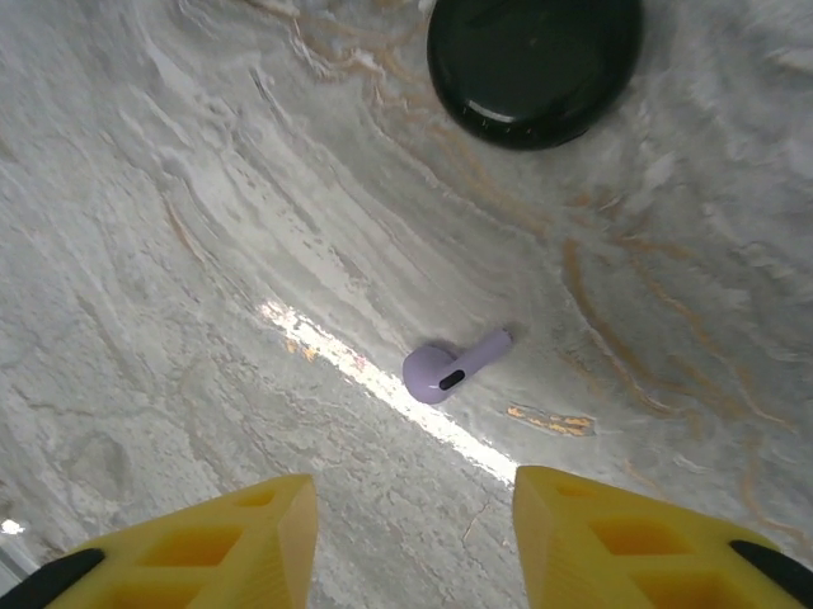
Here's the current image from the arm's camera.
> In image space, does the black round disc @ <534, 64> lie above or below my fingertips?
above
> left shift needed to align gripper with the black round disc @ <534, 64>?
nope
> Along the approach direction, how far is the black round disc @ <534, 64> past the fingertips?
~5.4 cm
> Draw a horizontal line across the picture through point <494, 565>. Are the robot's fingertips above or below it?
above
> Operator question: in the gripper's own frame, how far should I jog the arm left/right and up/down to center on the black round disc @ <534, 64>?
2.7 cm right / 7.4 cm up
